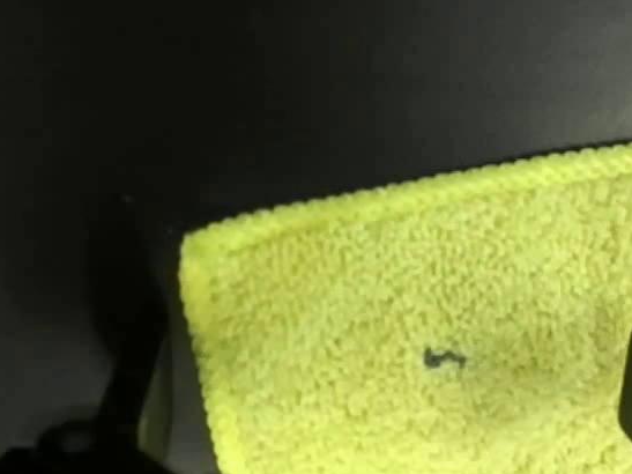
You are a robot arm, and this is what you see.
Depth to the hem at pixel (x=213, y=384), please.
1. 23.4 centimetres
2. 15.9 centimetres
2.
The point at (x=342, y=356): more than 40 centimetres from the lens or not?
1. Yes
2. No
2.
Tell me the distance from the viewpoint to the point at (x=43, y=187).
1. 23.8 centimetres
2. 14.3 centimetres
2.
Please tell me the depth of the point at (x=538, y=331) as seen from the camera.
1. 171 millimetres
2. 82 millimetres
1.
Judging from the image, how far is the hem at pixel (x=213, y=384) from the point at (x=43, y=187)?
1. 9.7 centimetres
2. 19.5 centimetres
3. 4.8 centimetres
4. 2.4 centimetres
3.
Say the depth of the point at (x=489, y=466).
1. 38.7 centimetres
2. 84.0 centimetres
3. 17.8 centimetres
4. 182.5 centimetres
3.
